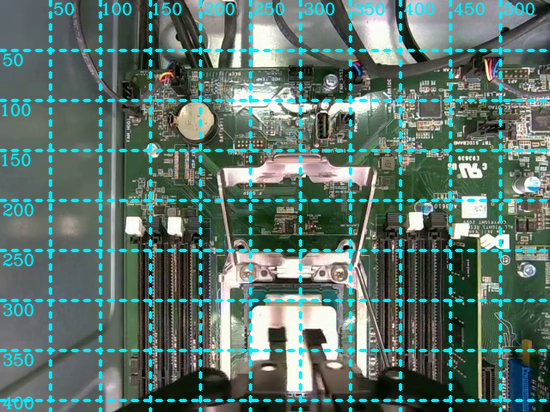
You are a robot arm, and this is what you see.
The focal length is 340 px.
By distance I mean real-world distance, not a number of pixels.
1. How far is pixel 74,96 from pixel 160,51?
Somewhere around 7.4 cm.
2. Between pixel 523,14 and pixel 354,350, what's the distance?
Around 20.9 cm.
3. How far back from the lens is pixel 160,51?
It's about 19.9 cm away.
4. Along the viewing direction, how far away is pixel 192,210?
It's 17.9 cm away.
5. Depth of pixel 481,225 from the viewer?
Roughly 17.6 cm from the viewpoint.
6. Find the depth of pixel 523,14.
Looks like 19.0 cm.
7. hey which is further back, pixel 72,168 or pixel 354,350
Farther: pixel 354,350
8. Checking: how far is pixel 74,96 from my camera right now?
14.4 cm.
